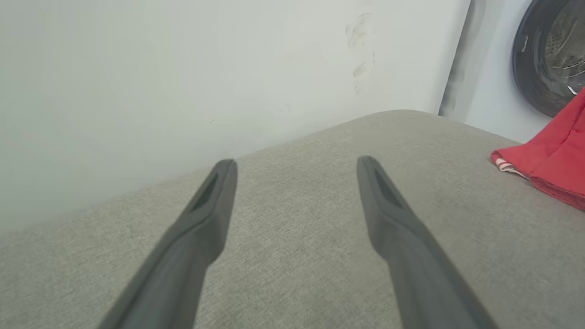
Operator: Determine whether point (353, 24) is positioned farther from the camera than point (80, 62). (Y/N)
Robot: Y
Operator: What distance is point (51, 162) from the camera at in centimeters?
Robot: It's about 39.2 centimeters away.
Operator: what depth is point (415, 176) at
(in centimeters)
Robot: Close to 31.8 centimeters.
Operator: Distance of point (276, 233) from the lens in centimeters?
Robot: 24.1 centimeters from the camera.
Operator: How far away from the viewer does point (114, 254) sit in centimeters?
Robot: The depth is 22.5 centimeters.
Operator: What is the distance between the camera and point (528, 255) in centimeters?
Robot: The camera is 22.3 centimeters from point (528, 255).
Operator: How far is point (528, 255) from point (353, 24) in centimeters?
Robot: It comes to 54.4 centimeters.
Operator: What is the Euclidean distance between point (415, 176) and point (276, 233) in centimeters?
Robot: 16.9 centimeters or so.
